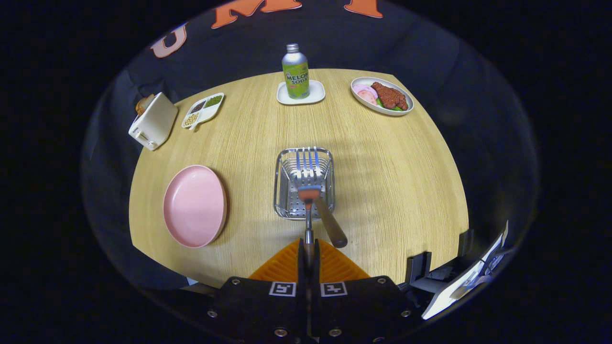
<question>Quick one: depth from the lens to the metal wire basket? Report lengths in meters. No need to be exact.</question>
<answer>~0.26 metres.</answer>
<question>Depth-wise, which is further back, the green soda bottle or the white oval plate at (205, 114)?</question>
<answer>The white oval plate.</answer>
